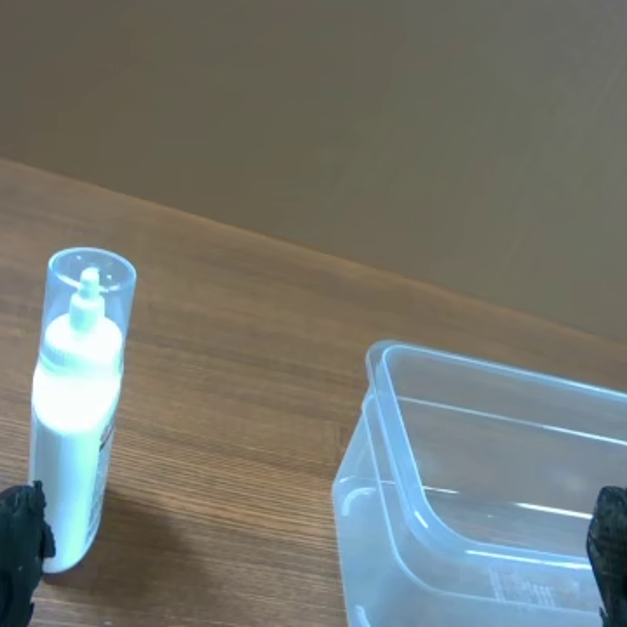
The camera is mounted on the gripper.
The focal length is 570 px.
Is the container at (488, 446) less than 100 mm away from the gripper tips or not? (Y/N) Answer: N.
Looking down the gripper's axis, how far ahead of the tips is the bottle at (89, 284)? Answer: 112 mm.
How big is the sideways gap from the hand to the bottle, and which way? Answer: Left: 81 mm.
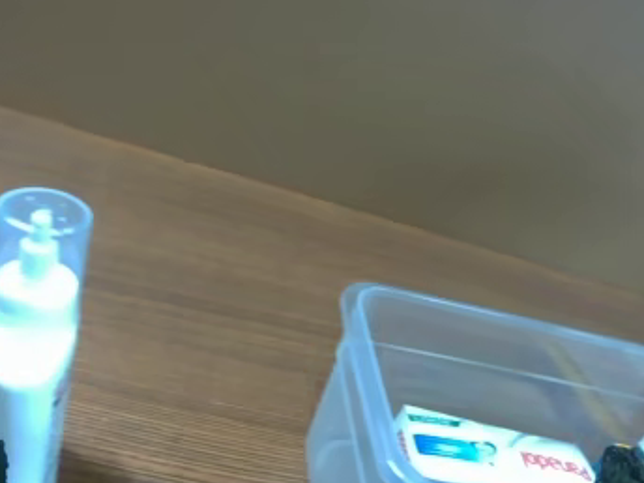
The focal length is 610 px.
Is the white bottle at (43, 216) less than 200 mm away from the gripper tips or not? (Y/N) Answer: Y.
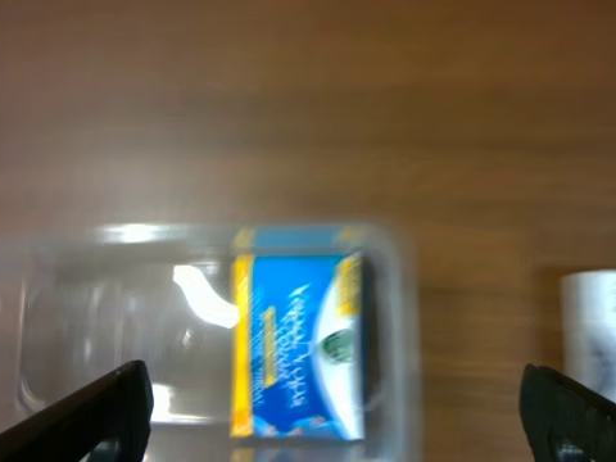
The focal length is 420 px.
Is the container at (66, 306) less than 800 mm away from the gripper tips or not? (Y/N) Answer: Y.
